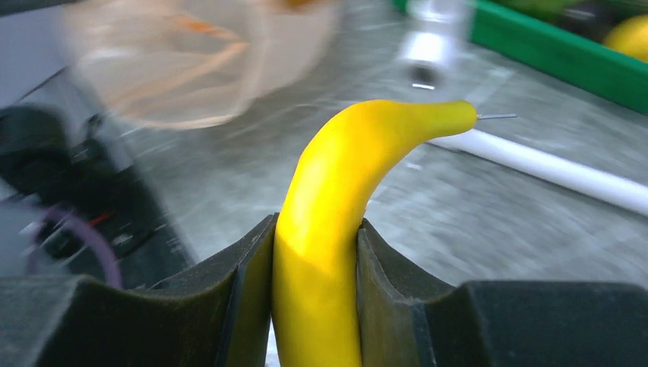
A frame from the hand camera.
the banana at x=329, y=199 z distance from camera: 116 millimeters
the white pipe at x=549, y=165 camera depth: 321 millimeters
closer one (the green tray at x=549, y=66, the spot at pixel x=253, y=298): The spot at pixel x=253, y=298
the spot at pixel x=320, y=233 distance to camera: 113 millimeters
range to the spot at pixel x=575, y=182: 313 millimeters
